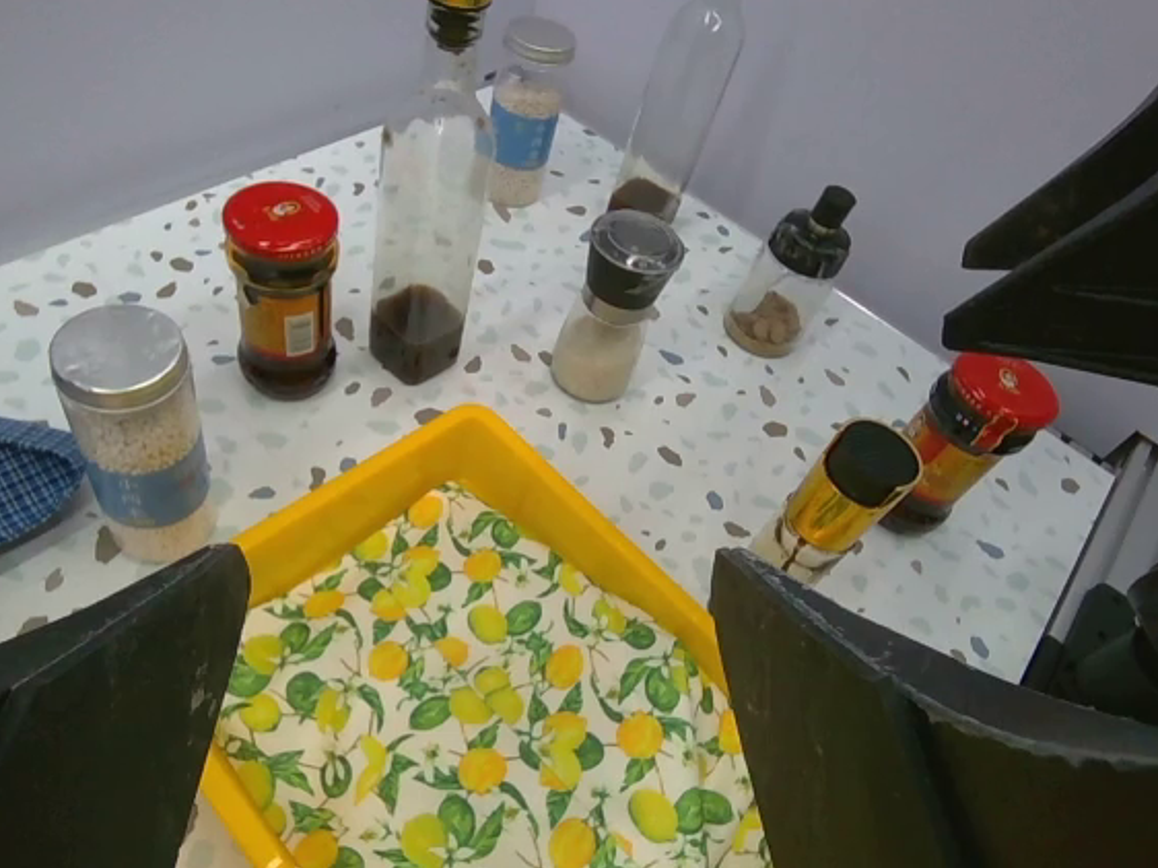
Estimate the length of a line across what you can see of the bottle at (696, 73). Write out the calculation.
Actual size: about 5.9 cm
Endpoints: (657, 59), (726, 85)
Size in pixels = sqrt((726 - 657)^2 + (85 - 59)^2) = 74 px
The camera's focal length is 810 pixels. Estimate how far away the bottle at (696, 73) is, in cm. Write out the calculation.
Depth = focal length * actual size / size in pixels = 810 * 5.9 / 74 = 64.6 cm
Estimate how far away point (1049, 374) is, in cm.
70.7
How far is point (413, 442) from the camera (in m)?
0.473
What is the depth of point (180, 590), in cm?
11.9
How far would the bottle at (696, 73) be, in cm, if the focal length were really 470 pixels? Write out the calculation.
Depth = focal length * actual size / size in pixels = 470 * 5.9 / 74 = 37.5 cm
